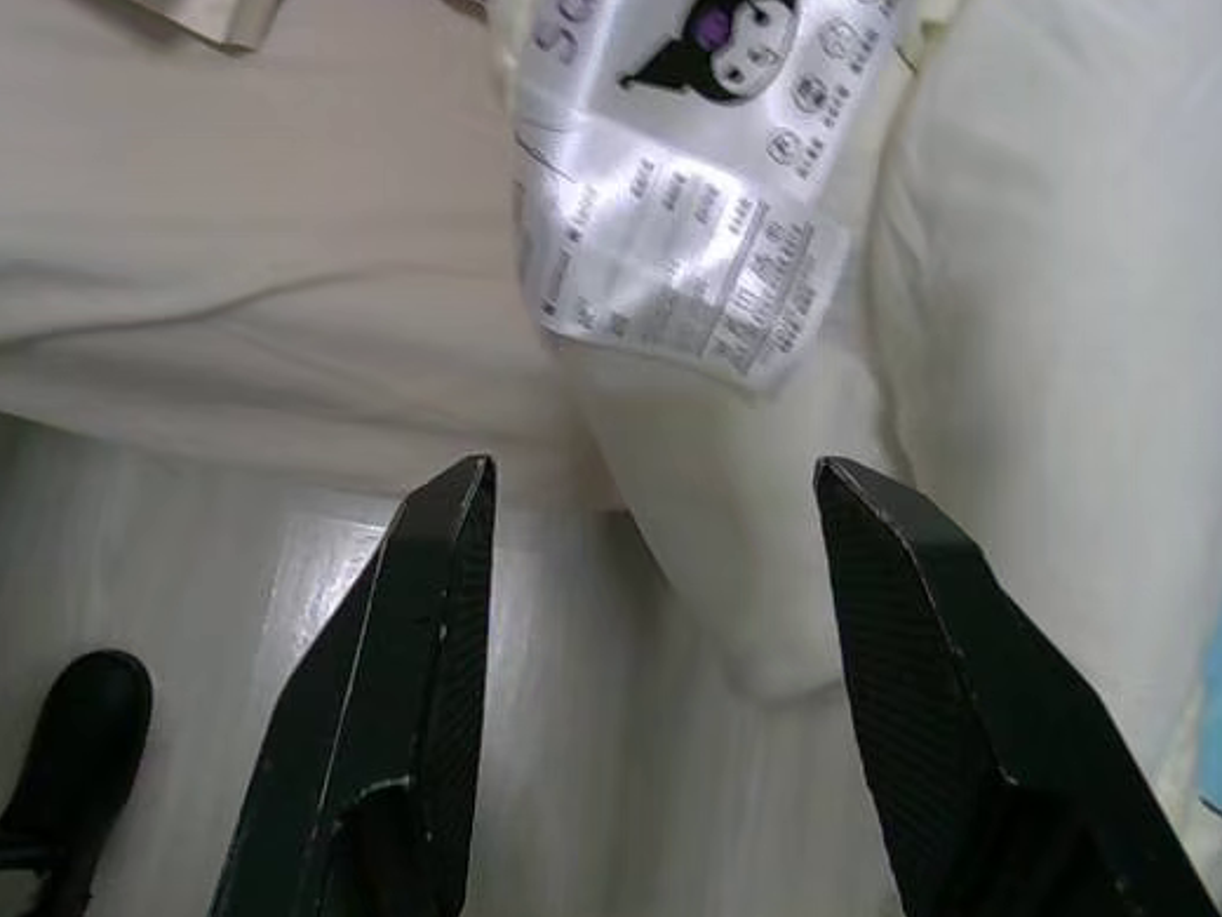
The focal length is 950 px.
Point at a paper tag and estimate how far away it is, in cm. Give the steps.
Position in the image: (722, 5)
Edges: (528, 45), (845, 133)
Size in pixels = sqrt((845 - 528)**2 + (133 - 45)**2) = 329 px
Actual size ~ 7.6 cm
Distance from the camera = focal length * actual size / size in pixels = 950 * 7.6 / 329 = 21.9 cm
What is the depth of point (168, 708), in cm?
65.3
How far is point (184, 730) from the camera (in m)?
0.651
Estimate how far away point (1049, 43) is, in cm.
19.2
